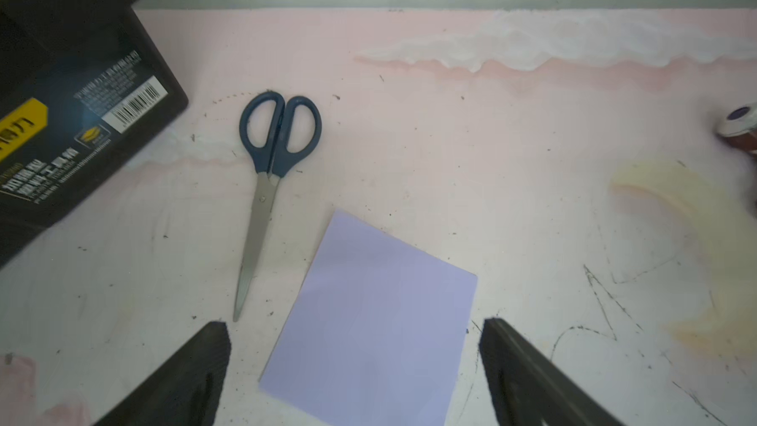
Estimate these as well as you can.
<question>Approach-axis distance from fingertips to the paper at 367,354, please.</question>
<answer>5.9 centimeters ahead.</answer>
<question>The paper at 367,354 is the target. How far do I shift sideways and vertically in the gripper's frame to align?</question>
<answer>Go 0.9 centimeters to the right and 10.1 centimeters down.</answer>
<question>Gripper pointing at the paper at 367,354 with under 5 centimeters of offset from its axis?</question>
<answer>No</answer>
